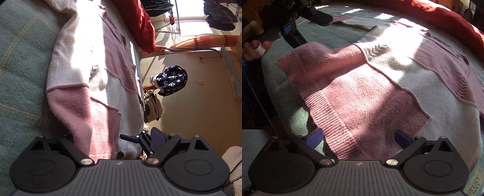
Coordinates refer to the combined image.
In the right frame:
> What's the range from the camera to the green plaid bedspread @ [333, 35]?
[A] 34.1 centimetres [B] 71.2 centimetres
[A] 34.1 centimetres
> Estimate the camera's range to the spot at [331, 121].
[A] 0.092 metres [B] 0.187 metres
[B] 0.187 metres
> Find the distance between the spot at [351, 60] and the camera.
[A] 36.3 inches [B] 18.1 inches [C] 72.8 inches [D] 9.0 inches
[D] 9.0 inches
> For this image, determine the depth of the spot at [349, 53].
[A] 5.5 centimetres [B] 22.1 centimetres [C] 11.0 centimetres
[B] 22.1 centimetres
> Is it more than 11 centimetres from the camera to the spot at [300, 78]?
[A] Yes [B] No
[A] Yes
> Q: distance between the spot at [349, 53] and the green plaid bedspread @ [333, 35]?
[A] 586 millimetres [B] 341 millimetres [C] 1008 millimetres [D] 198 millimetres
[D] 198 millimetres
